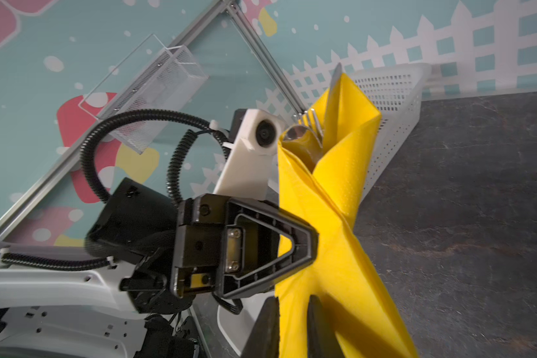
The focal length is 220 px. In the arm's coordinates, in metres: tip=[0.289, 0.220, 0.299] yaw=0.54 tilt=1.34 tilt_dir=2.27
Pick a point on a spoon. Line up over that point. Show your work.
Spoon: at (294, 132)
Going straight down, the gripper lands: below the image
Error right in the image ≈ 0.019 m
Error up in the image ≈ 0.090 m
Image right, in the arm's axes = (cos(yaw), sin(yaw)) = (cos(0.54), sin(0.54)) = (0.858, 0.514)
Image up, in the arm's axes = (-sin(yaw), cos(yaw)) = (-0.514, 0.858)
Move = error right × image right + error up × image up = 0.019 × (0.858, 0.514) + 0.090 × (-0.514, 0.858) = (-0.030, 0.087) m
Target = tip + move = (0.289, 0.220) + (-0.030, 0.087) = (0.259, 0.307) m
Distance to move = √((-0.030)² + 0.087²) = 0.092 m
Lined up to begin with (within 0.02 m)? 0.092 ≥ 0.02, so no
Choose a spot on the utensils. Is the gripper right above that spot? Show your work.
Utensils: at (334, 112)
Going straight down, the gripper lands: below the image
Error right in the image ≈ 0.046 m
Error up in the image ≈ 0.090 m
Image right, in the arm's axes = (cos(yaw), sin(yaw)) = (cos(0.54), sin(0.54)) = (0.858, 0.514)
Image up, in the arm's axes = (-sin(yaw), cos(yaw)) = (-0.514, 0.858)
Move = error right × image right + error up × image up = 0.046 × (0.858, 0.514) + 0.090 × (-0.514, 0.858) = (-0.007, 0.101) m
Target = tip + move = (0.289, 0.220) + (-0.007, 0.101) = (0.282, 0.321) m
Distance to move = √((-0.007)² + 0.101²) = 0.101 m
Lined up (within 0.02 m)? 0.101 ≥ 0.02, so no
